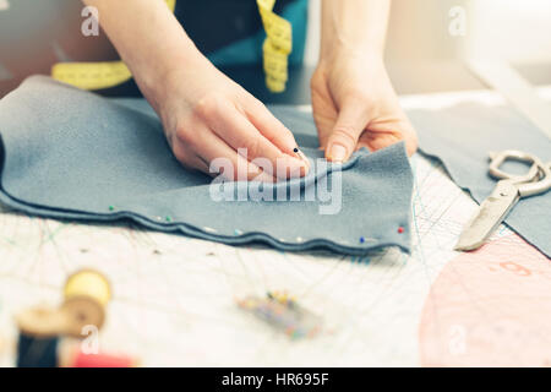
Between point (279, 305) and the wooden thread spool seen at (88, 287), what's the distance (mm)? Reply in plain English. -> That's roughly 139 mm.
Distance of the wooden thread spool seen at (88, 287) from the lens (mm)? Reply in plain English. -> Its depth is about 507 mm.
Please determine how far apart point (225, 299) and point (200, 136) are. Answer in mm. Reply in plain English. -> approx 182 mm
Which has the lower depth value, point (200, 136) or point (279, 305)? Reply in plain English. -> Going with point (279, 305).
